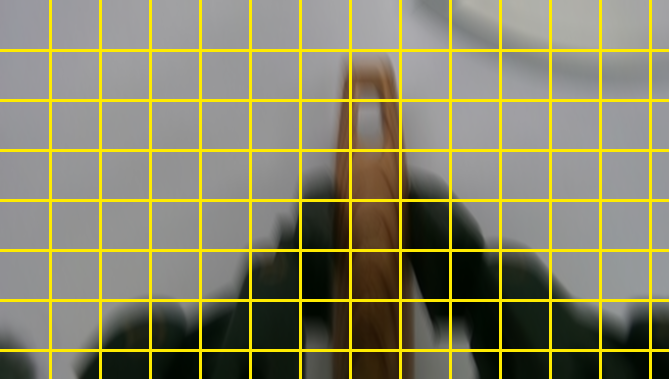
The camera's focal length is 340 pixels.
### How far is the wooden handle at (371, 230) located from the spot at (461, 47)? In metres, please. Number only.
0.10

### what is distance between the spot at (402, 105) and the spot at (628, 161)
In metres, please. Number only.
0.09

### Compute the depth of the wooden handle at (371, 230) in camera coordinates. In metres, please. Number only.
0.09

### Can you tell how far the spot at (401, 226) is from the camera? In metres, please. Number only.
0.09

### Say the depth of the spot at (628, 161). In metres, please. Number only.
0.13

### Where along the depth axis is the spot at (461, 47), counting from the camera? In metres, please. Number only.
0.15

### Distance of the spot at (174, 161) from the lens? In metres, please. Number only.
0.13

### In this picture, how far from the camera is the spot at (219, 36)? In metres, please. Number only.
0.15

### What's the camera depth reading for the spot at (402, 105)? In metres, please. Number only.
0.14

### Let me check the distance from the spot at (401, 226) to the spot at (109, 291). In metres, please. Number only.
0.11

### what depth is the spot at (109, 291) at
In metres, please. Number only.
0.12

